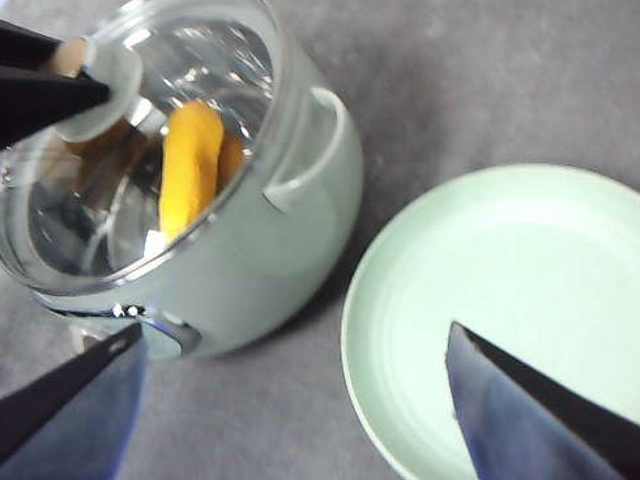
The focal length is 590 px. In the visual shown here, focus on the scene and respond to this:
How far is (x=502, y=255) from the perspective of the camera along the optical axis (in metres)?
0.38

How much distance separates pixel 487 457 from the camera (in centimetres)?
11.2

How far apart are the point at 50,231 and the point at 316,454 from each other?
0.794ft

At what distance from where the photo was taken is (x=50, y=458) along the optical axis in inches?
3.43

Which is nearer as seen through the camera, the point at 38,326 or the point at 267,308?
the point at 267,308

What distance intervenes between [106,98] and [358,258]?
202 mm

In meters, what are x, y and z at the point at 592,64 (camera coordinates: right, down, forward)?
(0.188, -0.122, 0.414)

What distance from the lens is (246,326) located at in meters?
0.39

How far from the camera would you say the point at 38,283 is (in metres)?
0.35

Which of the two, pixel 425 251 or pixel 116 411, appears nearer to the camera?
pixel 116 411

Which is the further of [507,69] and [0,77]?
[507,69]

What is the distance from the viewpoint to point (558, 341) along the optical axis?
1.116 ft

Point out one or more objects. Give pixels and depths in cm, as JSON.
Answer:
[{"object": "corn", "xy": [190, 168], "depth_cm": 40.7}, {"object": "plate", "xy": [521, 305], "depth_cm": 35.8}]

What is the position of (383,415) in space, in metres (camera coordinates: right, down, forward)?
(0.037, 0.104, 0.355)

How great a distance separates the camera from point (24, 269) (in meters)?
0.37

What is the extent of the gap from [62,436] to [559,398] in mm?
79

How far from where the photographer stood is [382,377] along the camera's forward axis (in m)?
0.37

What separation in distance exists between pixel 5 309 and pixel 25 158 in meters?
0.23
